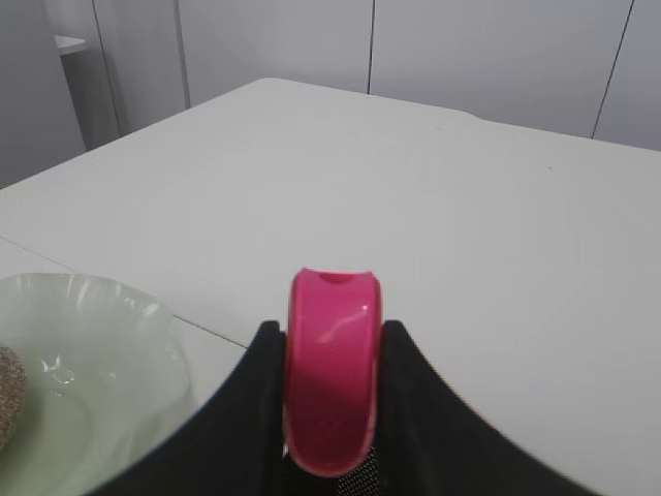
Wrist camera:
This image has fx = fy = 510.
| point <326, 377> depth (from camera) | 0.102 meters |
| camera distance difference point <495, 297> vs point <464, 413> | 0.371 meters |
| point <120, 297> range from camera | 0.374 meters |
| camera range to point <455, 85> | 0.907 meters |
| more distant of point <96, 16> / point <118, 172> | point <96, 16> |
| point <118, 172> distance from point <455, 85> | 0.584 meters |
